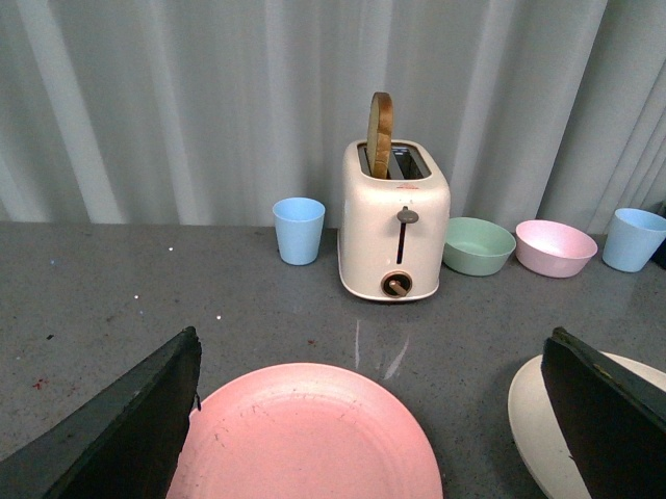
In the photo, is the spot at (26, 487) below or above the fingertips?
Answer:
below
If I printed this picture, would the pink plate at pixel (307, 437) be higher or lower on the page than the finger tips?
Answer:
lower
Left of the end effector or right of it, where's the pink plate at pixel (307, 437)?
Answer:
left
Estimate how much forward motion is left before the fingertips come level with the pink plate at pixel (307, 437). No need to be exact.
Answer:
around 7 inches
